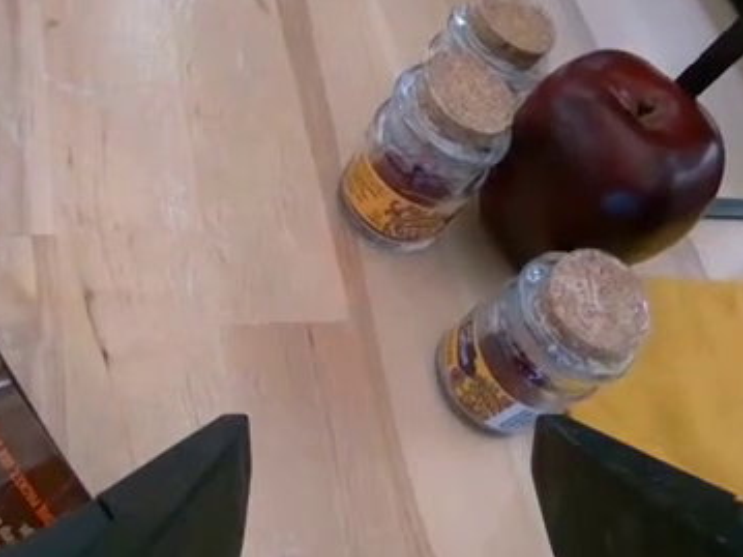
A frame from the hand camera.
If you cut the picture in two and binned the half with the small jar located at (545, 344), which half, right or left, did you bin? Right.
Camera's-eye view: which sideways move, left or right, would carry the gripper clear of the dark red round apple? Left.
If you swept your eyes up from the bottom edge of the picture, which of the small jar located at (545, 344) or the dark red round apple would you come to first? The small jar.
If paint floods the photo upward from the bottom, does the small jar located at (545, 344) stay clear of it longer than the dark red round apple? No.
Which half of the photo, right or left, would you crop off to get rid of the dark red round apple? Right.
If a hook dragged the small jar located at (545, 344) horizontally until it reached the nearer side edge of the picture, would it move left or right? Right.
